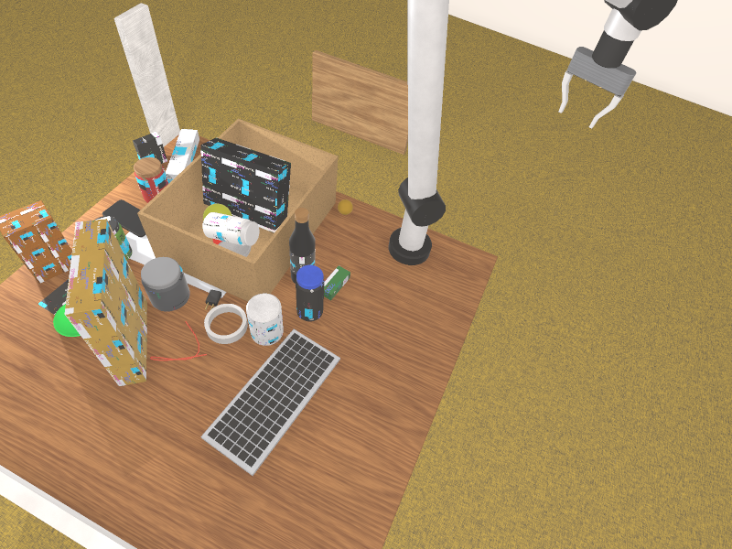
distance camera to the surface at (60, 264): 46 inches.
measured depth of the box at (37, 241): 42 inches.
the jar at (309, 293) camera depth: 42 inches.
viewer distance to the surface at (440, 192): 102 inches.
